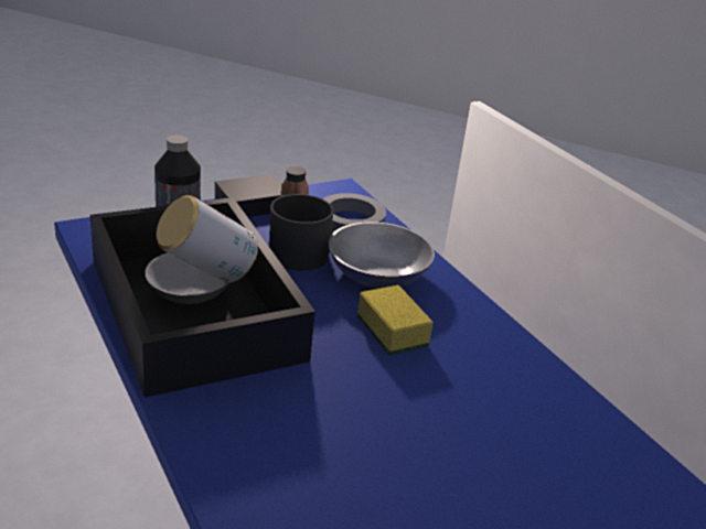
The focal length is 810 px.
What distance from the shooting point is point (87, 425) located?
1.919 metres

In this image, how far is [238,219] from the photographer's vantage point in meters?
1.118

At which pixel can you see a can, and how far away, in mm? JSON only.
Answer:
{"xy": [206, 239], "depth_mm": 975}

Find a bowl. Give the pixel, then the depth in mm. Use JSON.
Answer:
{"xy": [381, 254], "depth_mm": 1205}

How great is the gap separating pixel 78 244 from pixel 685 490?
0.848m

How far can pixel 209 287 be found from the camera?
3.567 feet

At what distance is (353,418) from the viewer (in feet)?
2.966

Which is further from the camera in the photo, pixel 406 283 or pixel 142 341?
pixel 406 283

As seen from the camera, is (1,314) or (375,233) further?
(1,314)

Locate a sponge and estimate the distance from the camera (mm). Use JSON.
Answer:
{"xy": [394, 320], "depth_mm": 1006}

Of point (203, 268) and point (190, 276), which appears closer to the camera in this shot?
point (203, 268)

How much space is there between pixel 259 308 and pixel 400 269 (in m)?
0.230

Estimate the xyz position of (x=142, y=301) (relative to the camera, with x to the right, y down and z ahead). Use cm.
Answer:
(-27.2, 4.8, 105.1)

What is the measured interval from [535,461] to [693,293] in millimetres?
426

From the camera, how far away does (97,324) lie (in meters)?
1.038

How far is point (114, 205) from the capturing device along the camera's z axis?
9.362 feet

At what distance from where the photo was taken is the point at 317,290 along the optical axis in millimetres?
1119

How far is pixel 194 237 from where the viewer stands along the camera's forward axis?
0.964 metres

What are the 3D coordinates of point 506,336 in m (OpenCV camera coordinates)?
(0.203, 0.095, 1.068)

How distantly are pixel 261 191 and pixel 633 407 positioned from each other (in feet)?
2.235
